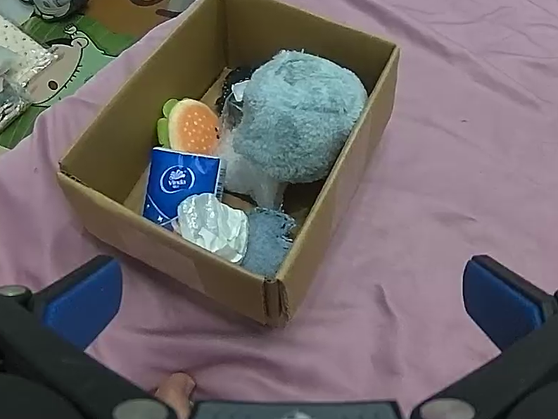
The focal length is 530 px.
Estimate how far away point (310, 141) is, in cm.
30.7
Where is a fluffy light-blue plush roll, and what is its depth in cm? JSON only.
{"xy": [300, 116], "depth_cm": 30.2}
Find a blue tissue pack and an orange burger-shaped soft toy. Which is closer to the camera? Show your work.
Blue tissue pack: at (181, 185), depth: about 33.4 cm
Orange burger-shaped soft toy: at (193, 124), depth: about 37.1 cm
Comparison: 33.4 < 37.1
Closer to the camera: blue tissue pack
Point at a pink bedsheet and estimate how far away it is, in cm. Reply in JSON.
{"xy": [511, 122], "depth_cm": 42.9}
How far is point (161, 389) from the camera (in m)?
0.295
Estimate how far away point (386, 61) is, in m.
0.363
